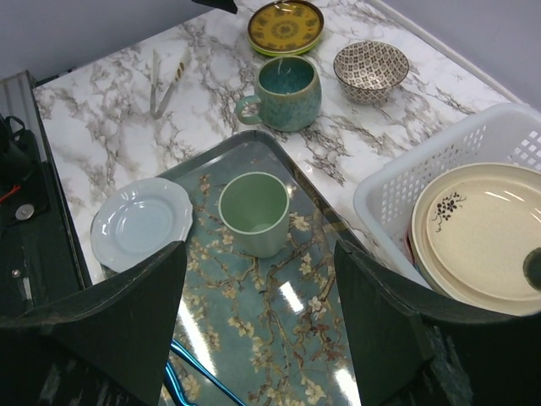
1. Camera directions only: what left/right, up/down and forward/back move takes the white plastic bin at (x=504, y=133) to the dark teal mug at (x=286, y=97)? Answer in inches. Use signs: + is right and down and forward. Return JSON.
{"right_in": -10.8, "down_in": -2.5, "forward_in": 2.4}
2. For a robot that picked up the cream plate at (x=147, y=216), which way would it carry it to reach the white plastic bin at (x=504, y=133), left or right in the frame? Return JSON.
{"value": "right"}
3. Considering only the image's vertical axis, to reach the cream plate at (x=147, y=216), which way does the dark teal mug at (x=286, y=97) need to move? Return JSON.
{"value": "down"}
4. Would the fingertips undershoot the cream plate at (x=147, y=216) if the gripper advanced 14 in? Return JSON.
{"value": false}
